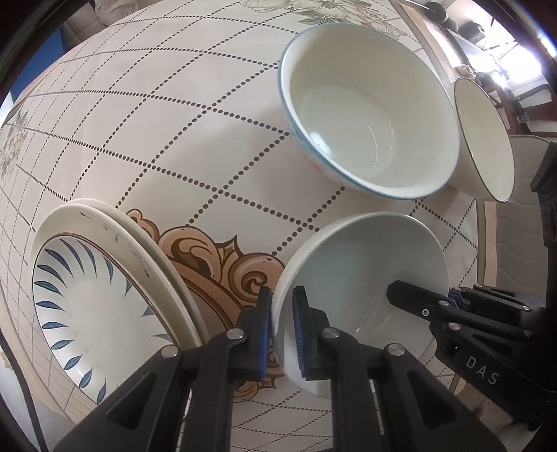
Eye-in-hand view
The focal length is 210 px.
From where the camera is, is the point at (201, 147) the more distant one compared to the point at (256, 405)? nope
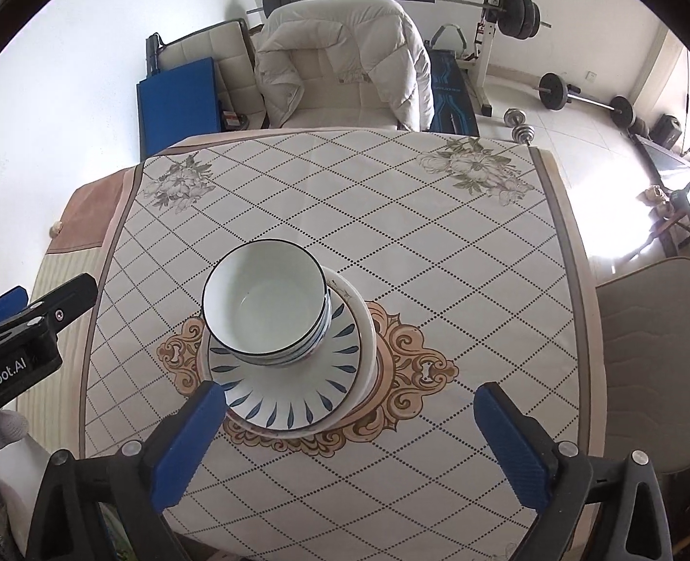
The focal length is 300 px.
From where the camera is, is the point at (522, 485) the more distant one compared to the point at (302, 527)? nope
